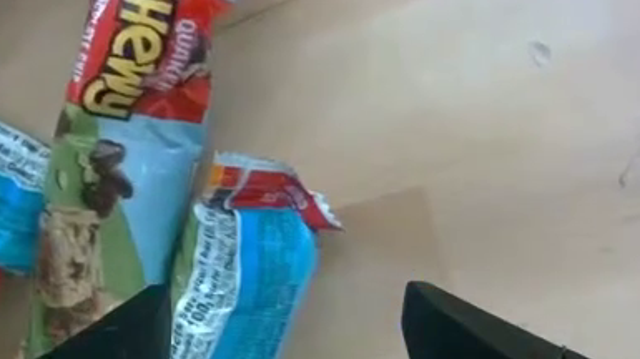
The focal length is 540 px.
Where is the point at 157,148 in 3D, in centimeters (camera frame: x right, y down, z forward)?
(-3.7, -0.7, 12.1)

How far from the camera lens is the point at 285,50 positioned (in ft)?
0.430

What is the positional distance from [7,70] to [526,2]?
4.90 inches

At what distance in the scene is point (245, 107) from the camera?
0.439 feet

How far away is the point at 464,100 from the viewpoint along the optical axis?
135mm

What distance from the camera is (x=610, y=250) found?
5.63 inches

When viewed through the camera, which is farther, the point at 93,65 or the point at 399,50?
the point at 399,50

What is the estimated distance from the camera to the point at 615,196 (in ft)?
0.460

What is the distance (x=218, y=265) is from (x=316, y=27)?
60mm

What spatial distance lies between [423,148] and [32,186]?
95mm

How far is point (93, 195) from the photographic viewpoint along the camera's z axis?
0.116m

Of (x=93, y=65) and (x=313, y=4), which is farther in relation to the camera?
(x=313, y=4)

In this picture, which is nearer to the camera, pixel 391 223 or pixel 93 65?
pixel 93 65

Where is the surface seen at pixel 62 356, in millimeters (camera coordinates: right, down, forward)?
(-35, 24, 68)

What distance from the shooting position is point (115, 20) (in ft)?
0.353

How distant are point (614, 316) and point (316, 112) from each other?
0.093 m

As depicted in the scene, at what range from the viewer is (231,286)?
0.399 feet
